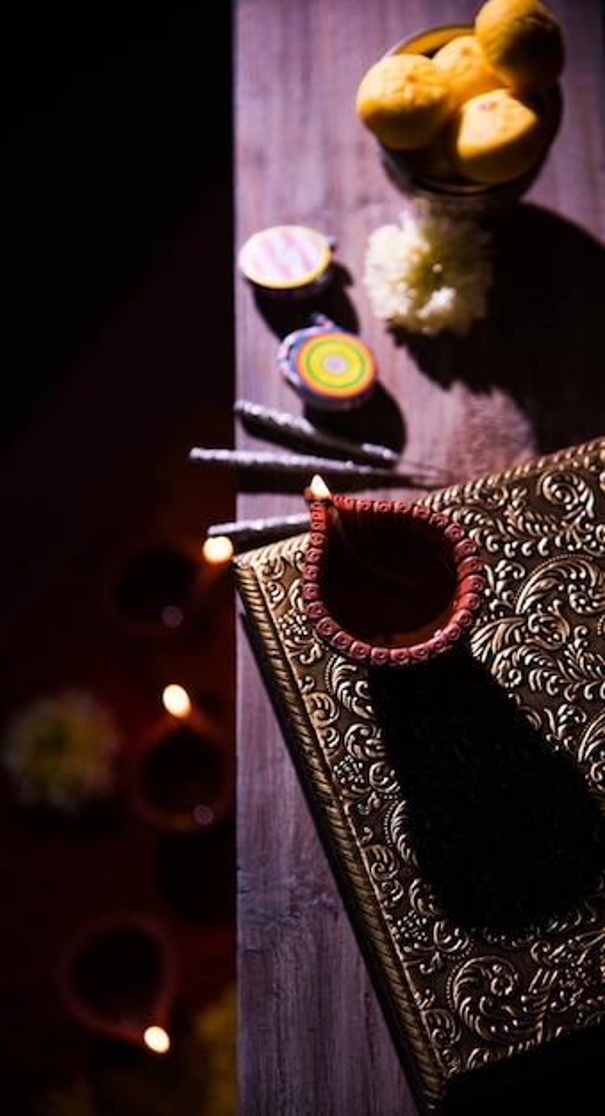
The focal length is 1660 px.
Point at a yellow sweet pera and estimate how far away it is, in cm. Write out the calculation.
Position in the image: (404, 100)
Edges: (389, 147), (418, 54)
Size in the image = √((418 - 389)² + (147 - 54)²) = 97 px
Physical size ≈ 4.2 cm
Depth = focal length × physical size / size in the image = 1660 × 4.2 / 97 = 71.9 cm
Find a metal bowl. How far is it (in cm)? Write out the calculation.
Position in the image: (461, 188)
Edges: (434, 27), (477, 218)
Size in the image = √((477 - 434)² + (218 - 27)²) = 196 px
Physical size ≈ 8.7 cm
Depth = focal length × physical size / size in the image = 1660 × 8.7 / 196 = 73.7 cm
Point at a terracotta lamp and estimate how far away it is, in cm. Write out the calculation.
Position in the image: (388, 578)
Edges: (306, 498), (468, 631)
Size in the image = √((468 - 306)² + (631 - 498)²) = 210 px
Physical size ≈ 8.4 cm
Depth = focal length × physical size / size in the image = 1660 × 8.4 / 210 = 66.4 cm
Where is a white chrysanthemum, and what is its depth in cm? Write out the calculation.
Position in the image: (429, 273)
Edges: (364, 268), (491, 280)
Size in the image = √((491 - 364)² + (280 - 268)²) = 128 px
Physical size ≈ 5.8 cm
Depth = focal length × physical size / size in the image = 1660 × 5.8 / 128 = 75.2 cm
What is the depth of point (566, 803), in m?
0.66
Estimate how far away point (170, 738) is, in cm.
93.8
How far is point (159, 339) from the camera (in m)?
1.12
